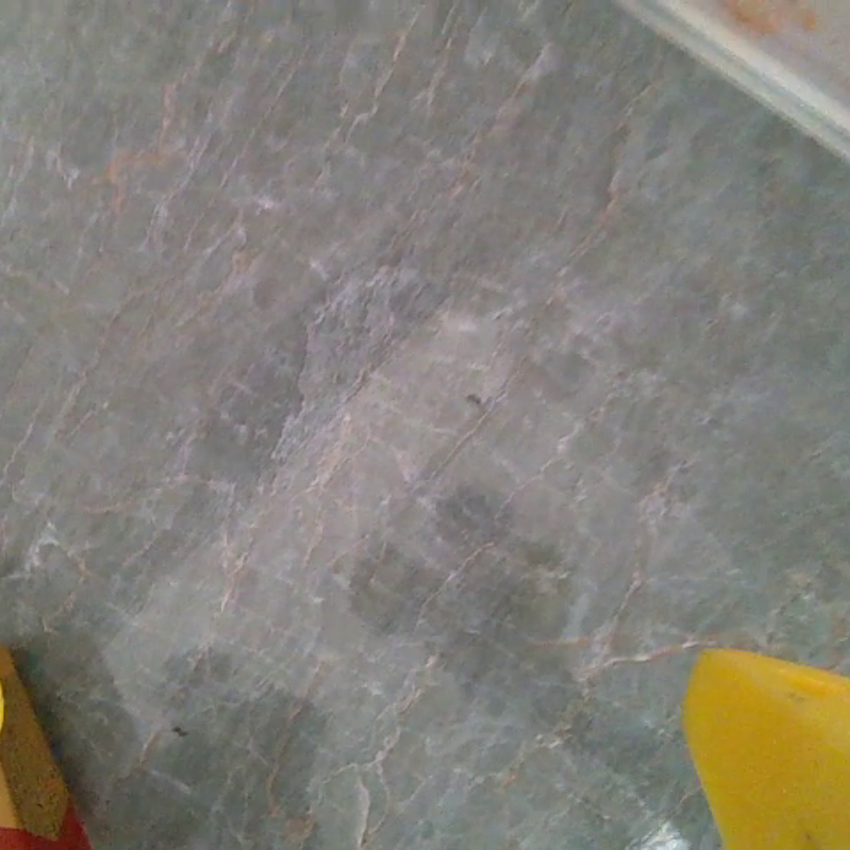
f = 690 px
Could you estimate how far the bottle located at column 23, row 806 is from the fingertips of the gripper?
228 millimetres
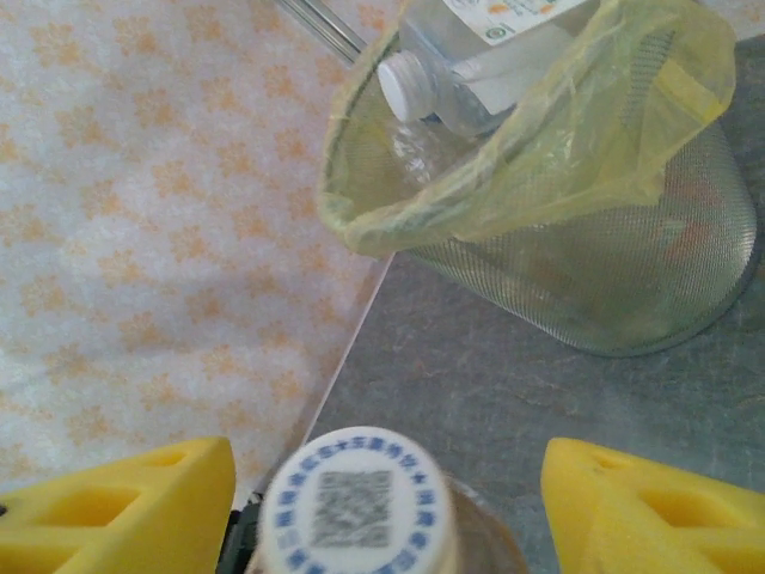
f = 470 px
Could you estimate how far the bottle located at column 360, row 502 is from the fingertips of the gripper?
22 millimetres
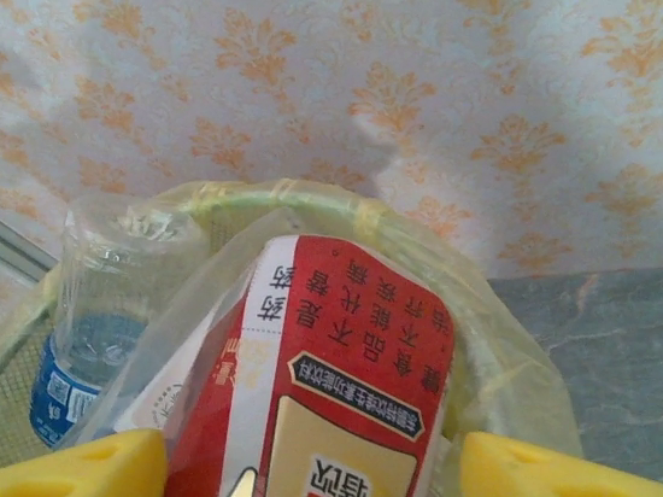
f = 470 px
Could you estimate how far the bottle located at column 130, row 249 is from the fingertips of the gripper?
131 millimetres
